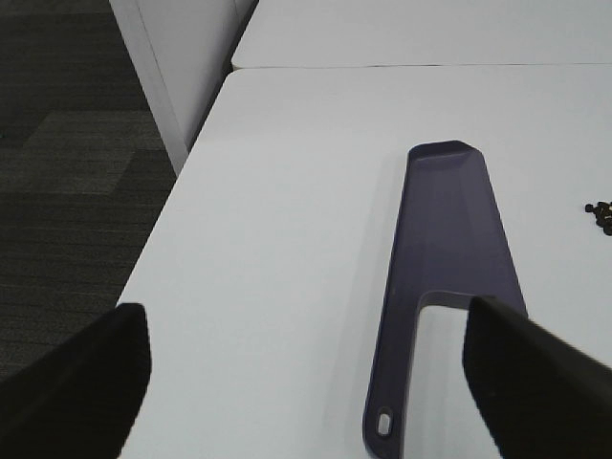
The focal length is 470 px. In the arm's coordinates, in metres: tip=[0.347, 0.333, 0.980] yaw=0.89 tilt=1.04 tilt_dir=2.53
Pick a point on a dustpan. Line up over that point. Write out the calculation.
Dustpan: at (449, 238)
Going straight down, the gripper lands: below the picture
Offset right in the picture ≈ 0.122 m
Offset up in the picture ≈ 0.216 m
Picture right, in the arm's axes = (cos(yaw), sin(yaw)) = (cos(0.89), sin(0.89)) = (0.629, 0.777)
Picture up, in the arm's axes = (-sin(yaw), cos(yaw)) = (-0.777, 0.629)
Move = offset right * picture right + offset up * picture up = 0.122 * (0.629, 0.777) + 0.216 * (-0.777, 0.629) = (-0.091, 0.231) m
New position = tip + move = (0.347, 0.333) + (-0.091, 0.231) = (0.256, 0.564) m
Length of the move = sqrt((-0.091)^2 + 0.231^2) = 0.248 m
Lined up before moving (within 0.02 m)? 0.248 >= 0.02, so no
